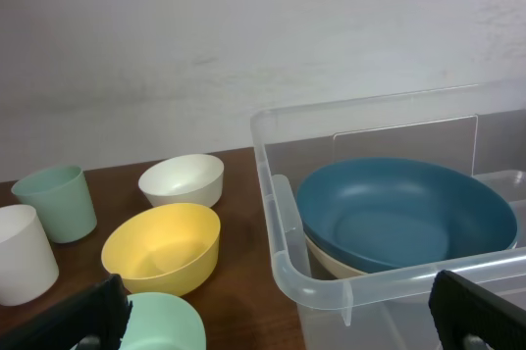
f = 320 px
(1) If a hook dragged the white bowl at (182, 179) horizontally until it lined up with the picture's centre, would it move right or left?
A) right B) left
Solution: A
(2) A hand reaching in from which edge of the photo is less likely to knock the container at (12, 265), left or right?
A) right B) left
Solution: A
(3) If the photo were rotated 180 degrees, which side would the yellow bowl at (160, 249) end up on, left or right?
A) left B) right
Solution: B
